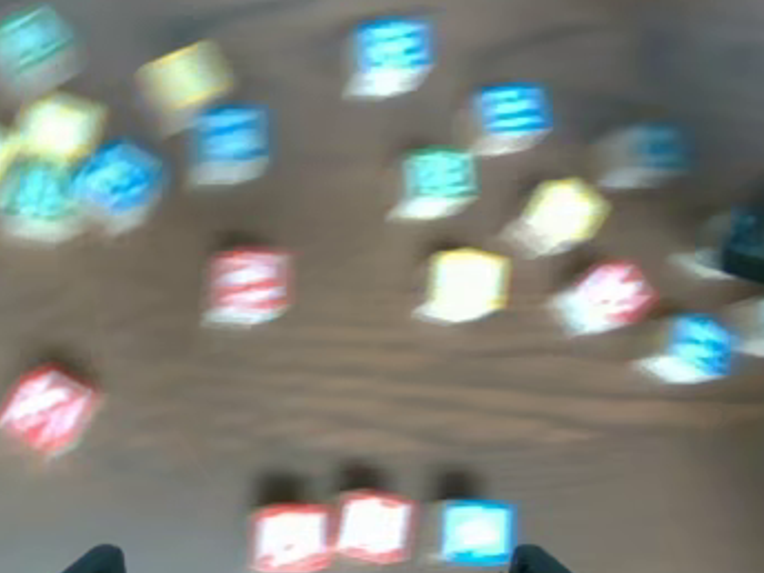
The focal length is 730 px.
(1) Would tapping the red-faced block seen at column 49, row 407 from the left move it closer to the middle of the image? Return JSON.
Solution: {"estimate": "yes"}
(2) If you had to point to where the yellow block seen at column 61, row 121 isn't, would you point right or left of centre? Return JSON.
Solution: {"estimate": "right"}
(3) For someone facing the lens head-on, which arm, left or right, could reach the yellow block seen at column 61, row 121 without crossing their body? Return JSON.
Solution: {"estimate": "right"}
